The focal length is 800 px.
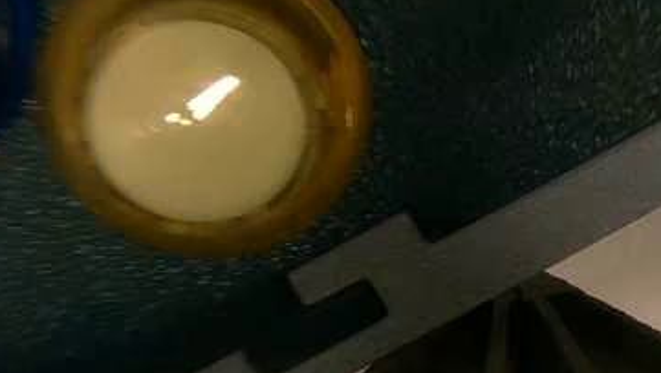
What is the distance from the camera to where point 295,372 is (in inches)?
4.08

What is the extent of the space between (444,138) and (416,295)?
21 mm

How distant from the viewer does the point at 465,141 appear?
0.094 meters

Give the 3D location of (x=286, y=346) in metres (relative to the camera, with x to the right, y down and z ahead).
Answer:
(-0.005, 0.020, 0.103)

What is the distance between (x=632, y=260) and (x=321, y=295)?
0.115 meters

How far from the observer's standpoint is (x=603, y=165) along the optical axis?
3.76 inches

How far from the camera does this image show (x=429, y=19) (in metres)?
0.089

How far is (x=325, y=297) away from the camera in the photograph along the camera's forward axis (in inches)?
3.95

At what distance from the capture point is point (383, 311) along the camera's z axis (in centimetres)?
10.1

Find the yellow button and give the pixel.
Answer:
(204, 97)

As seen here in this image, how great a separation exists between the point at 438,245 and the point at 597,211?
0.069ft

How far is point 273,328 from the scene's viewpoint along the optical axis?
4.01 inches

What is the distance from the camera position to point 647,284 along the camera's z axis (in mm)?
189

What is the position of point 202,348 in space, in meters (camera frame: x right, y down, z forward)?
(-0.015, 0.020, 0.103)
